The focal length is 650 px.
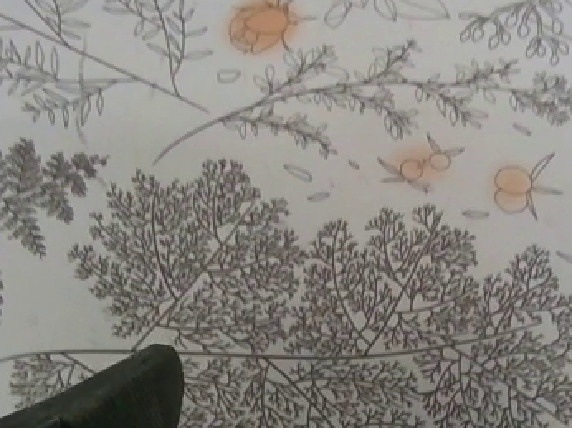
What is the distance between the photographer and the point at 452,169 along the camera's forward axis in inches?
7.50

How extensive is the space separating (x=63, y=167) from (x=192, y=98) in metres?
0.04

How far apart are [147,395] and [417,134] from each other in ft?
0.37

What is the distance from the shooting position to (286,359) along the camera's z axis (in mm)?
173

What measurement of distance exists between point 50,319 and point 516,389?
0.418 ft

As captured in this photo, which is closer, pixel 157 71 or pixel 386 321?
pixel 386 321

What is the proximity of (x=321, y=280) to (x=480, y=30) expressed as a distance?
3.84 inches

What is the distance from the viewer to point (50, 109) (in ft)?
0.68

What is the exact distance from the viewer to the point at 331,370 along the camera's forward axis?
0.17m

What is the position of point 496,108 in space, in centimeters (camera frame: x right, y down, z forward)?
(6.5, -3.3, 19.7)

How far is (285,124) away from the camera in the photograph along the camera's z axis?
0.654 ft

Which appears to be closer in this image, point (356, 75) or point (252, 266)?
point (252, 266)

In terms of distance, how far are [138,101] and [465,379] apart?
0.13m

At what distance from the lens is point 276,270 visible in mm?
182

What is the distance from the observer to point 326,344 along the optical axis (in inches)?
6.83

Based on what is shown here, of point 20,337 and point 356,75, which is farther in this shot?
point 356,75

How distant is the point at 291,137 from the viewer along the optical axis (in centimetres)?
19.8

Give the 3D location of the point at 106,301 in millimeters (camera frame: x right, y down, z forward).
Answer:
(-48, 24, 183)

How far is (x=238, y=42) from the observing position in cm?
21.1

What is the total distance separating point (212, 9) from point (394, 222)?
3.59 inches

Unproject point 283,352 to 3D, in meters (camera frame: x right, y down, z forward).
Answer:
(-0.001, 0.038, 0.174)
